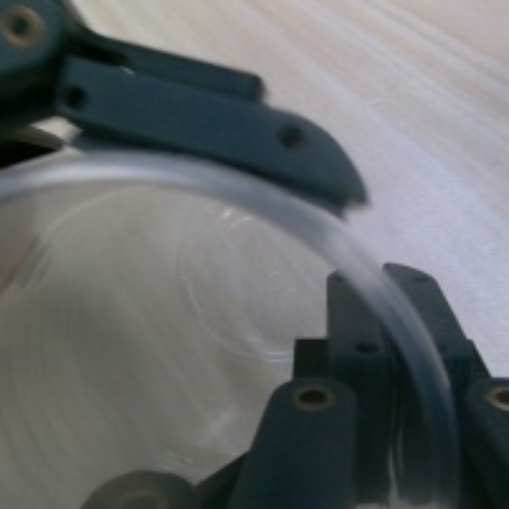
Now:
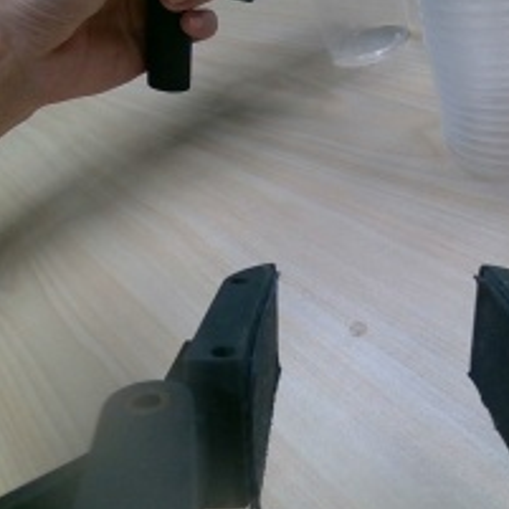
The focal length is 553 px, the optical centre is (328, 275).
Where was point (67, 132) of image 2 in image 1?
out of view
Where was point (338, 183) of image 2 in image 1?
[440, 108]
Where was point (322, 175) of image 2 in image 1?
[419, 89]
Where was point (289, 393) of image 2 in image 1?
hidden
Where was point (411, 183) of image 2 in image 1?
out of view
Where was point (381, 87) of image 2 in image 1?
out of view
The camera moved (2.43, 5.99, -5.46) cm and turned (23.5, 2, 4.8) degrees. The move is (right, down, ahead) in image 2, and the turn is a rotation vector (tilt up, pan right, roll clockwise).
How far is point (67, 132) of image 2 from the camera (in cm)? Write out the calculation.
Match in image 1: out of view, so can't triangulate
Depth ≈ 38.2 cm
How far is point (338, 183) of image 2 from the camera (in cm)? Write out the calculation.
Match in image 1: (440, 108)
Lens distortion: small
Corrected for the turn = (440, 108) rotated by (-23.5, -2, -4.8) degrees = (412, 332)
Disparity in y = 332 - 183 = 149 px
Pixels from centre = 332 - 275 = 57 px
Depth = (focal length * move down - pixels from centre * move ahead) / disparity = (553 * 5.99 - 57 * (-5.46)) / 149 = (3312.47 - (-311.22)) / 149 = 3623.69 / 149 = 24.3 cm
